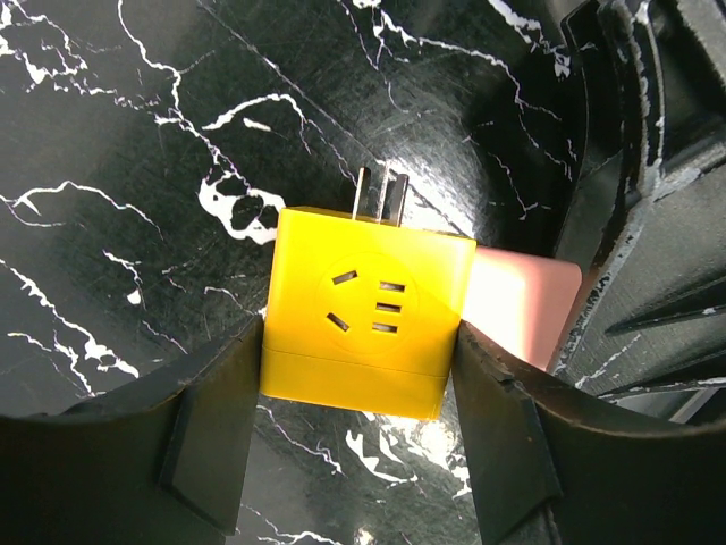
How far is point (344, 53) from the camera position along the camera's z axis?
0.576ft

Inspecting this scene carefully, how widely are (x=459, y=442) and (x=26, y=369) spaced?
0.199 m

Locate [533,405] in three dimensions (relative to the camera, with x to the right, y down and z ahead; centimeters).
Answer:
(3.2, 2.4, 8.2)

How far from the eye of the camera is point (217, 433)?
9.9 cm

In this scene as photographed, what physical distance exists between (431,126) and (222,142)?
86 millimetres

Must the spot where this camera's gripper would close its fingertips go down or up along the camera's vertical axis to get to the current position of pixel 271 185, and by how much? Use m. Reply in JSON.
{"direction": "up", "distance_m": 0.057}

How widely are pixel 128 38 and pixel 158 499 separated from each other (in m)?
0.178

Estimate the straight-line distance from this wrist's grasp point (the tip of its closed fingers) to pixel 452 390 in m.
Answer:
0.071

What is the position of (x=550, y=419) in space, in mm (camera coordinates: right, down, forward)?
(31, 24, 74)

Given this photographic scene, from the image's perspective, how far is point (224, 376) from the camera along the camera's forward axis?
102 mm

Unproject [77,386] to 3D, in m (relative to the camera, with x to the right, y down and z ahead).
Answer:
(-0.130, 0.050, 0.198)

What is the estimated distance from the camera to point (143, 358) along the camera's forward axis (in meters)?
0.196

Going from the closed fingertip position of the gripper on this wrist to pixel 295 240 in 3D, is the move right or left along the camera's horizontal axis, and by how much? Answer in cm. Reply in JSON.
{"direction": "left", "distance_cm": 1.8}

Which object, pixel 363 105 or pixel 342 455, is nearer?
pixel 363 105

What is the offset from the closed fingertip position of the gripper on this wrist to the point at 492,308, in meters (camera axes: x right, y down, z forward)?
(0.046, -0.008, 0.004)

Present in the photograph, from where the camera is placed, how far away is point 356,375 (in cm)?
13.5

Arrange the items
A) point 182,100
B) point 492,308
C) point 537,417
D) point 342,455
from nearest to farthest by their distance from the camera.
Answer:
point 537,417
point 492,308
point 182,100
point 342,455

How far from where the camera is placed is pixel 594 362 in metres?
0.132

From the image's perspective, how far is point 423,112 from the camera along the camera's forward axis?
17.9 cm

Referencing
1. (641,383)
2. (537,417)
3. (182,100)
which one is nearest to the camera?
(537,417)

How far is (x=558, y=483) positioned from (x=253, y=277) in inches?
5.78

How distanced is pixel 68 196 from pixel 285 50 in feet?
0.358

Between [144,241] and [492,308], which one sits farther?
[144,241]

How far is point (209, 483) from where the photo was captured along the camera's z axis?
0.308 ft

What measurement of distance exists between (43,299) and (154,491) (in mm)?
164

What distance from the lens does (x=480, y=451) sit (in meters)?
0.113
